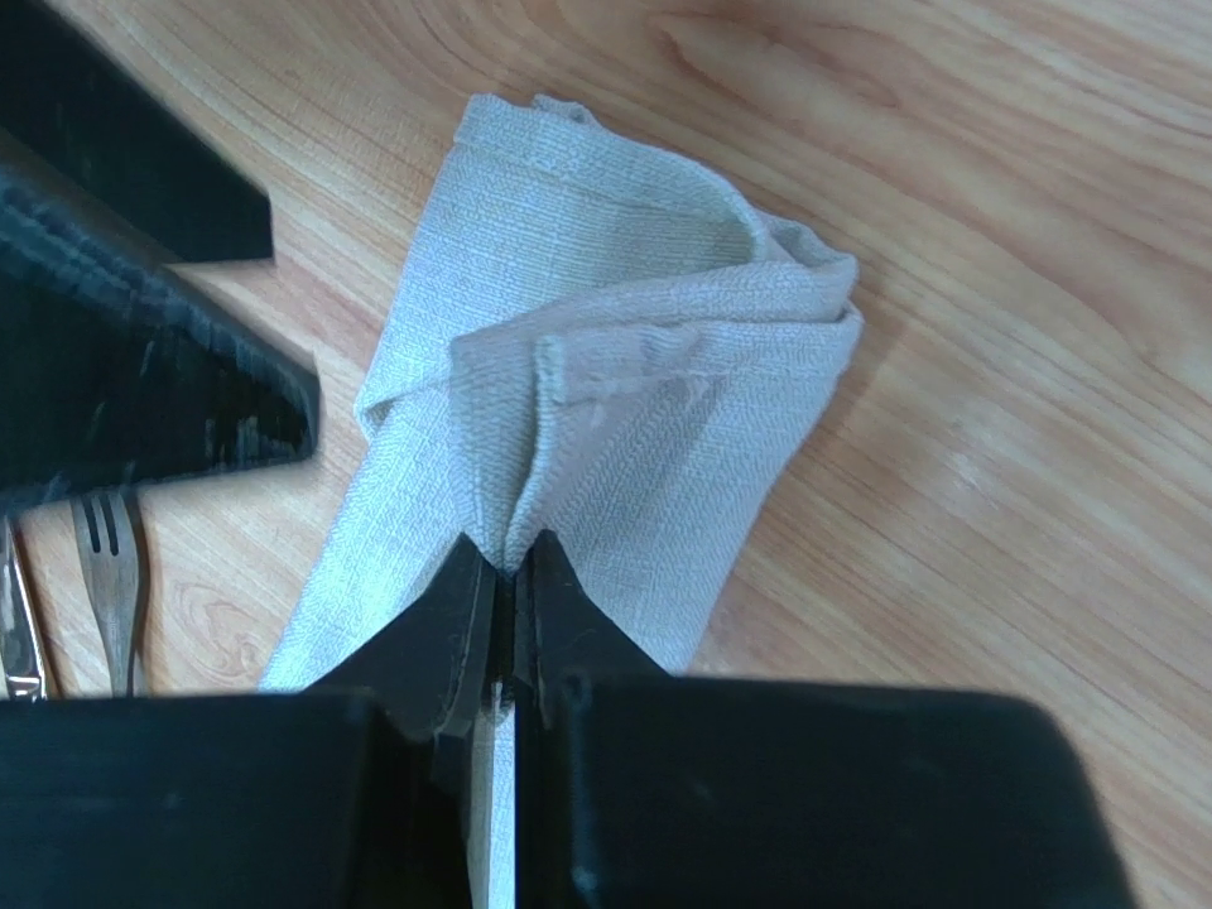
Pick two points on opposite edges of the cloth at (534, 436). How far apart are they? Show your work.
True size ≈ 9.2 cm
Endpoints: (367, 377), (755, 515)
Size in pixels = √((755 - 367)² + (515 - 377)²) = 412 px
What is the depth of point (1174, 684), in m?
0.150
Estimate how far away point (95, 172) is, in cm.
12.1
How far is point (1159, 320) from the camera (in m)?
0.139
